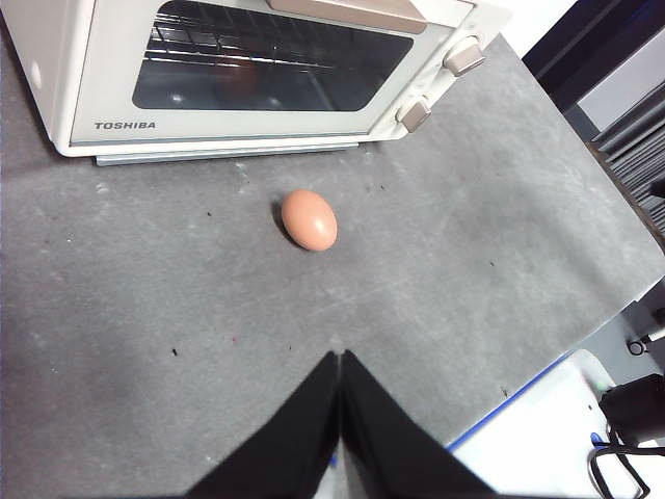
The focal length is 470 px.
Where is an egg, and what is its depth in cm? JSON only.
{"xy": [308, 215], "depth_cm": 41.1}
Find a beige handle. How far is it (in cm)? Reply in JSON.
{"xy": [370, 18], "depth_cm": 30.0}
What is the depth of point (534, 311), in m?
0.572
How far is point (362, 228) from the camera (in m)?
0.486
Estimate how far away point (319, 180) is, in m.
0.488
